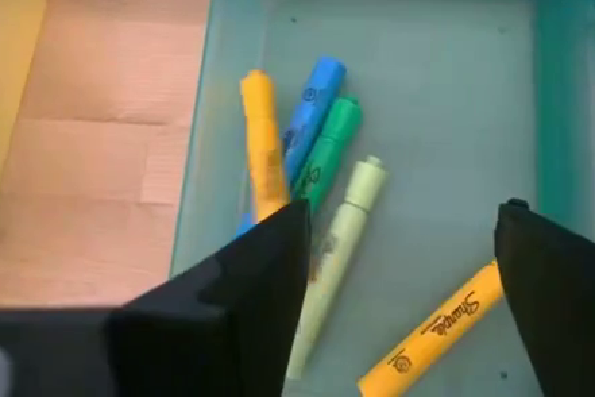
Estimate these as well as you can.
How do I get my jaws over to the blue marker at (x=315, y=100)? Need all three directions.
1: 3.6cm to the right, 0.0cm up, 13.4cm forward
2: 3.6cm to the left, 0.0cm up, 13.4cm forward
2
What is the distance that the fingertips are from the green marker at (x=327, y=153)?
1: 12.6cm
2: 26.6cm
1
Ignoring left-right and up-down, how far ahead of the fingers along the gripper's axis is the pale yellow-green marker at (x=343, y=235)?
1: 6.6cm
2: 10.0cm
2
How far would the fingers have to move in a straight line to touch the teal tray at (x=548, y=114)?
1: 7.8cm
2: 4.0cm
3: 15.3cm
3
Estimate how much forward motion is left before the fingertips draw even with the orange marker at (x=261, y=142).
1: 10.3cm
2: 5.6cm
1
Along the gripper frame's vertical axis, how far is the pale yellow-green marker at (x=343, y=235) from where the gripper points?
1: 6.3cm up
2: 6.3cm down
2
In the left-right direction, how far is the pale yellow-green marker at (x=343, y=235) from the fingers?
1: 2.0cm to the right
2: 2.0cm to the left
2
